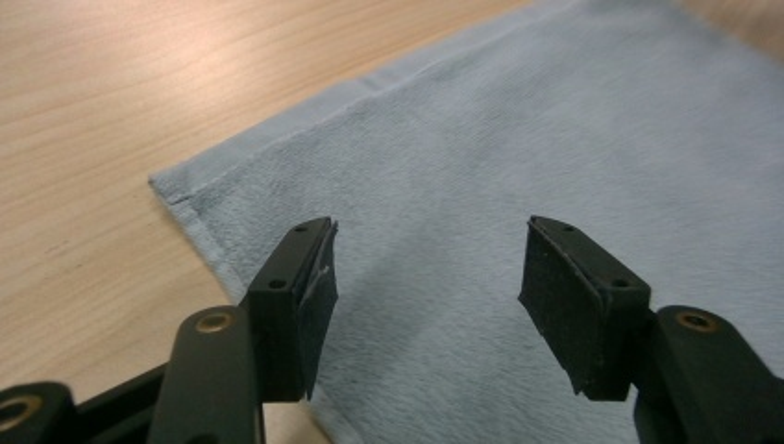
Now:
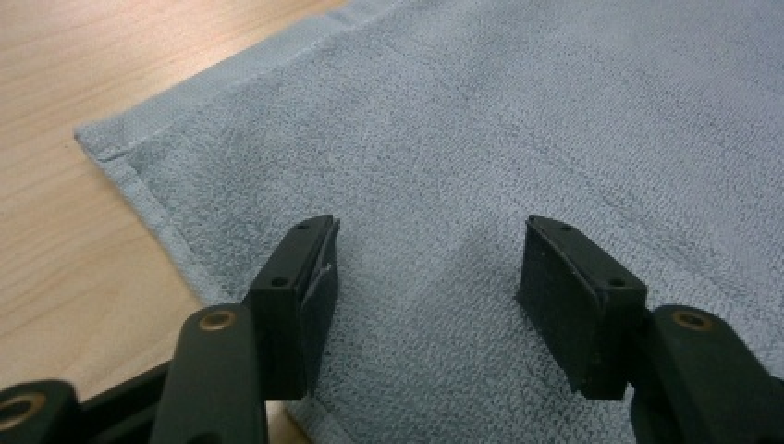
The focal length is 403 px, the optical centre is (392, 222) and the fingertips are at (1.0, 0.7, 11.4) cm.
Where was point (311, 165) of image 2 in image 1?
[343, 217]
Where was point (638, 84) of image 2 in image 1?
[617, 162]
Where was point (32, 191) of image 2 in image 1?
[110, 234]
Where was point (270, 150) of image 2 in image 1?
[309, 202]
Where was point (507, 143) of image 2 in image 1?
[506, 209]
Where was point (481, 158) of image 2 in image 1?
[483, 221]
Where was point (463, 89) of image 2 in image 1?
[471, 159]
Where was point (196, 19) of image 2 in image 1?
[243, 80]
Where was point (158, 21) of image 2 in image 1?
[210, 82]
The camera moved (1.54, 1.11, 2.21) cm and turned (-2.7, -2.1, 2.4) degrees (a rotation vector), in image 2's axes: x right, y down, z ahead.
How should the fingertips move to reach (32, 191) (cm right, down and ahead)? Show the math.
Match in image 1: (110, 234)
Lens distortion: small
Without the rotation = (110, 234) rotated by (2.7, 2.1, -2.4) degrees = (132, 226)
Parallax in x = 132 - 32 = 100 px
Pixels from centre = 132 - 392 = -260 px
Depth = (focal length × move right - pixels from centre × move ahead) / parallax = (403 × 1.54 - (-260) × 2.21) / 100 = (620.62 - (-574.6)) / 100 = 1195.22 / 100 = 12.0 cm
Right of the camera = (x - centre x) × depth / focal length = (32 - 392) × 12.0 / 403 = -10.7 cm
Down from the camera = (y - centre y) × depth / focal length = (191 - 222) × 12.0 / 403 = -0.9 cm
From the fingertips = (right, down, depth) - fingertips = (-10.7, -0.9, 12.0) - (1.0, 0.7, 11.4) = (-11.7, -1.6, 0.6) cm
Between the fingers? no
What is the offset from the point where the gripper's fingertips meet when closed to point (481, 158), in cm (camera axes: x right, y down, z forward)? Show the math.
Match in image 1: (483, 221)
Lens distortion: small
Without the rotation = (483, 221) rotated by (2.7, 2.1, -2.4) degrees = (498, 198)
Parallax in y = 198 - 158 = 40 px
Pixels from centre = 198 - 222 = -24 px
Depth = (focal length × move down - pixels from centre × move ahead) / parallax = (403 × 1.11 - (-24) × 2.21) / 40 = (447.33 - (-53.04)) / 40 = 500.37 / 40 = 12.5 cm
Right of the camera = (x - centre x) × depth / focal length = (481 - 392) × 12.5 / 403 = 2.8 cm
Down from the camera = (y - centre y) × depth / focal length = (158 - 222) × 12.5 / 403 = -2.0 cm
From the fingertips = (right, down, depth) - fingertips = (2.8, -2.0, 12.5) - (1.0, 0.7, 11.4) = (1.8, -2.7, 1.1) cm
Between the fingers? no
